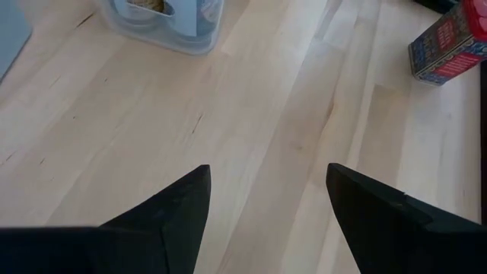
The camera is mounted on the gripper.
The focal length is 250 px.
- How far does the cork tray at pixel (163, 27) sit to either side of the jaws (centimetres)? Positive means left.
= +9.4
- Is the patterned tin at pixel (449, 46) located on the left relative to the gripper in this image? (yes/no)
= no
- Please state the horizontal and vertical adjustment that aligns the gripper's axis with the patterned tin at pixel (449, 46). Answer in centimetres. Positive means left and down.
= (-22.6, -5.4)
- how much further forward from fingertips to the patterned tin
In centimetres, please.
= 20.7
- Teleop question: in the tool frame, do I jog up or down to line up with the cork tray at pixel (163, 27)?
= up
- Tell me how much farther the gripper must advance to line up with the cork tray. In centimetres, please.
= 18.6
